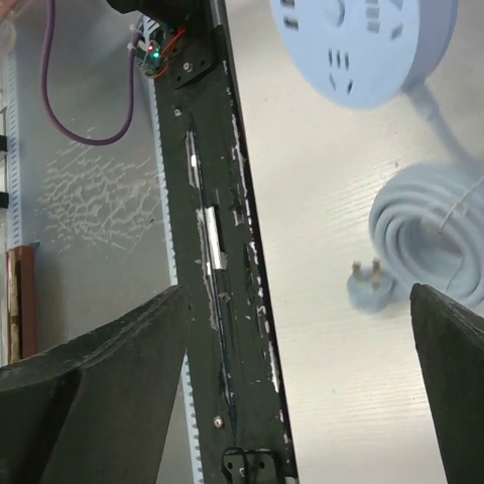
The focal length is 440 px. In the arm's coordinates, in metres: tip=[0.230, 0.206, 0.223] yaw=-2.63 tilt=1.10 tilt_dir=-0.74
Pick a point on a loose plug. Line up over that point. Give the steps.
Loose plug: pixel (369, 292)
Going straight down, the gripper lands at: (449, 296)
Error right in the image ≈ -0.066 m
Error up in the image ≈ 0.003 m
Image right, in the arm's axes = (cos(yaw), sin(yaw)) = (cos(-2.63), sin(-2.63)) = (-0.872, -0.490)
Image up, in the arm's axes = (-sin(yaw), cos(yaw)) = (0.490, -0.872)
Move = error right * image right + error up * image up = -0.066 * (-0.872, -0.490) + 0.003 * (0.490, -0.872) = (0.059, 0.030) m
Target = tip + move = (0.230, 0.206) + (0.059, 0.030) = (0.289, 0.236) m
Length of the move = sqrt(0.059^2 + 0.030^2) = 0.066 m
Lined up before moving (within 0.02 m)? 0.066 >= 0.02, so no
